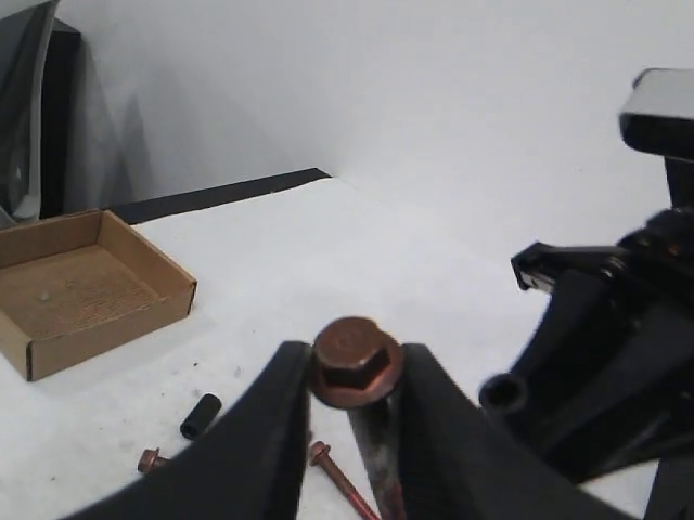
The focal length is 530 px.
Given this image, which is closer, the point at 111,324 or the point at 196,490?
the point at 196,490

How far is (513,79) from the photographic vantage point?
27.35 inches

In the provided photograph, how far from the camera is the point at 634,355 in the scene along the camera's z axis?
17.6 centimetres

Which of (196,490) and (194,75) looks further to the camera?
(194,75)

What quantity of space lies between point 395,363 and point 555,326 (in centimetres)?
12.3

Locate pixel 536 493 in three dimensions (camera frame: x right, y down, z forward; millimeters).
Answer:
(22, 30, 64)

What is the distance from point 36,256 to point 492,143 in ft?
1.850

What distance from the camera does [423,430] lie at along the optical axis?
0.088 meters

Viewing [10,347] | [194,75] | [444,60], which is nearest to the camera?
[10,347]

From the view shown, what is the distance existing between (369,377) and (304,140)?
890mm

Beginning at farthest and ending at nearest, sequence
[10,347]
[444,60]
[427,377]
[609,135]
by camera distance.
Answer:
[444,60] → [609,135] → [10,347] → [427,377]

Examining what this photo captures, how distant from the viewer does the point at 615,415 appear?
17.7 cm

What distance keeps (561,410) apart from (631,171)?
21.19 inches

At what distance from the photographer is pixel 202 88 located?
1.105 meters

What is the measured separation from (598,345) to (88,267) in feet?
1.609

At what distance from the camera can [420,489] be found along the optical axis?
0.300 ft

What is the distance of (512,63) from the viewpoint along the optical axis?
0.690 metres

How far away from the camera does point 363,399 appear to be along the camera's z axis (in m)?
0.102

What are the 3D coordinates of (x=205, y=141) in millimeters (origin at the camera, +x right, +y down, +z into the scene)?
(-305, -205, 1149)

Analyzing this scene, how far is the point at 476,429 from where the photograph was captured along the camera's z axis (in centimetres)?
8.1

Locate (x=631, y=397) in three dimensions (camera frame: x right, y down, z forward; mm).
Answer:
(93, 52, 176)

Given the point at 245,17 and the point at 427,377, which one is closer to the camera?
the point at 427,377

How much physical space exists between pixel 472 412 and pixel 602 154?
0.642m
